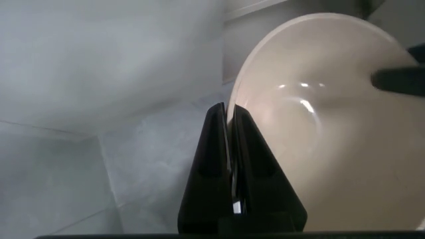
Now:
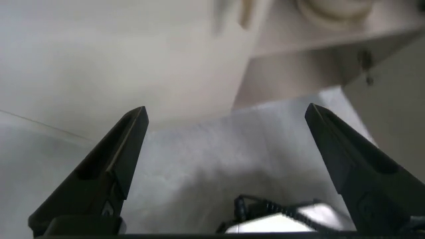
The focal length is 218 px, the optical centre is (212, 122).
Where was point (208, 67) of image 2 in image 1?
[177, 36]
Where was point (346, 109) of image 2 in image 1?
hidden
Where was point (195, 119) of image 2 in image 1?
[186, 98]
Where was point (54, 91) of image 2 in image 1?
[13, 88]
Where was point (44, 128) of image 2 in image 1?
[25, 129]
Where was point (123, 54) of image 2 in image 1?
[70, 32]
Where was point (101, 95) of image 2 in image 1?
[69, 85]
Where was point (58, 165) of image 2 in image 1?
[50, 164]
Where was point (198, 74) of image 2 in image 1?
[170, 47]
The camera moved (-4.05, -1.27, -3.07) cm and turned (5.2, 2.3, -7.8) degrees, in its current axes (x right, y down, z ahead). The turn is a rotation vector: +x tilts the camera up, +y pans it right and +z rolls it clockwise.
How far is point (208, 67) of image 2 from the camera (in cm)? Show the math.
Match in image 1: (177, 36)
Lens distortion: small
With the camera's turn undone = (177, 36) rotated by (-5.2, -2.3, 7.8) degrees = (180, 53)
Disparity in x = 180 - 208 = -28 px
Pixels from centre = 180 - 212 = -32 px
Depth = (focal length * move right - pixels from centre * move ahead) / disparity = (218 * (-4.05) - (-32) * (-3.07)) / (-28) = (-882.9 - 98.24) / (-28) = -981.14 / (-28) = 35.0 cm
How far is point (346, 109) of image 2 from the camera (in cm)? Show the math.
Match in image 1: hidden, so can't triangulate
Depth by eye ~ 81.5 cm
